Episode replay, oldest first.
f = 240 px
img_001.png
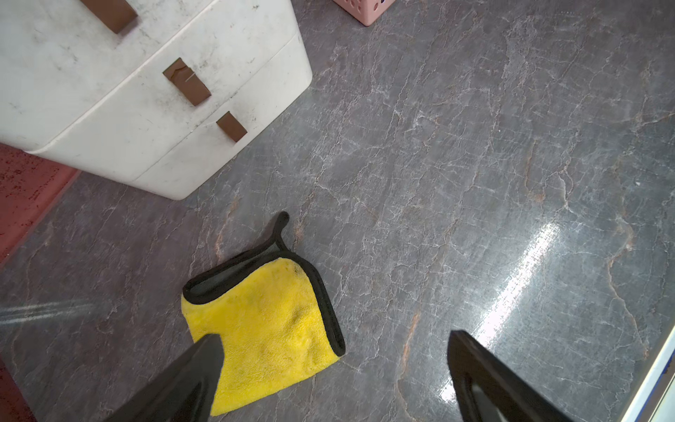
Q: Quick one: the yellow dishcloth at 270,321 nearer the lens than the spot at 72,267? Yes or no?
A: yes
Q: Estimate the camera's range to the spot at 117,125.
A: 21.5 cm
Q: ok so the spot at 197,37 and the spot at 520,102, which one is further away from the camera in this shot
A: the spot at 520,102
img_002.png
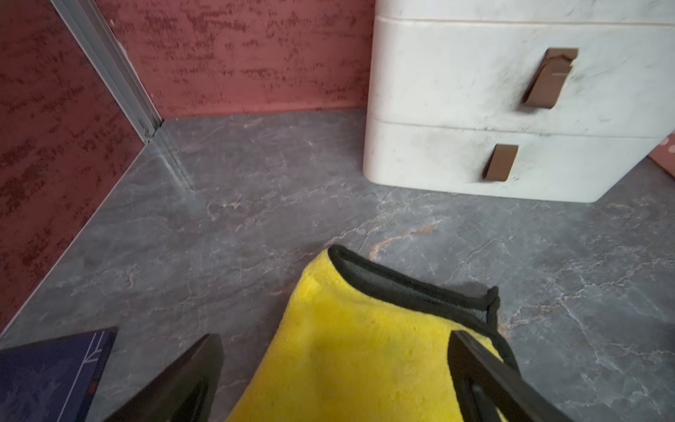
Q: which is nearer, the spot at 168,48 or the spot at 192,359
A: the spot at 192,359
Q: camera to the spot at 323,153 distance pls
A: 33.1 cm
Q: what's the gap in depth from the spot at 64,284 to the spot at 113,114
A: 16.2 cm
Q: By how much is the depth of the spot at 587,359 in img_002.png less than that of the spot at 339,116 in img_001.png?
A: 16.2 cm
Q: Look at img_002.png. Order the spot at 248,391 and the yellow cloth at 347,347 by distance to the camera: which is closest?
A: the spot at 248,391
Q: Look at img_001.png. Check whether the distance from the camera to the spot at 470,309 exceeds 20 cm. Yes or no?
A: yes
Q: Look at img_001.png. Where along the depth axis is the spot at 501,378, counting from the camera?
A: 6.8 cm
